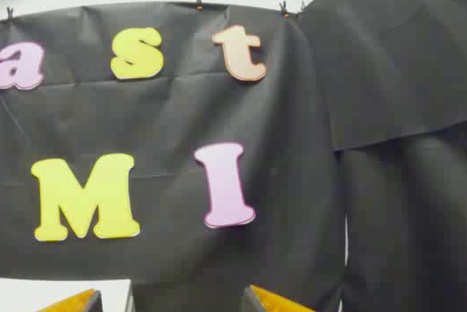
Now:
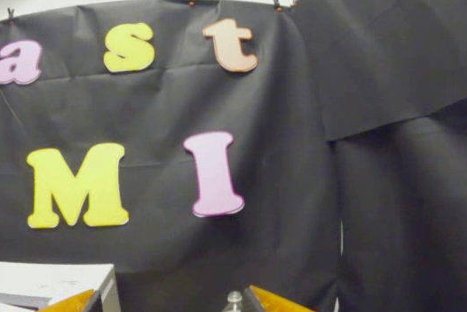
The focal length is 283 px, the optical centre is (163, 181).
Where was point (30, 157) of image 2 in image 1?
[34, 168]
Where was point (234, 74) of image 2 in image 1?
[244, 83]
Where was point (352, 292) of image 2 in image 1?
[356, 295]
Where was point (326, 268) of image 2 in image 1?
[331, 272]
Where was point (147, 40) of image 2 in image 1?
[156, 46]
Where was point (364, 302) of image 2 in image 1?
[368, 305]
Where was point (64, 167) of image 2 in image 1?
[71, 178]
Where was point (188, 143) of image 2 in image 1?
[199, 154]
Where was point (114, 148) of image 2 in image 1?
[123, 158]
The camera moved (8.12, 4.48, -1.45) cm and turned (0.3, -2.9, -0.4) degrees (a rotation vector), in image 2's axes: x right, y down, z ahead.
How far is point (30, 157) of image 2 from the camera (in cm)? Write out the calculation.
Match in image 1: (34, 168)
Lens distortion: too large to triangulate
Depth by eye ≈ 91.7 cm
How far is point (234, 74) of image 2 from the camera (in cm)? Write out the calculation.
Match in image 1: (244, 83)
Lens distortion: too large to triangulate
Depth by eye ≈ 92.3 cm
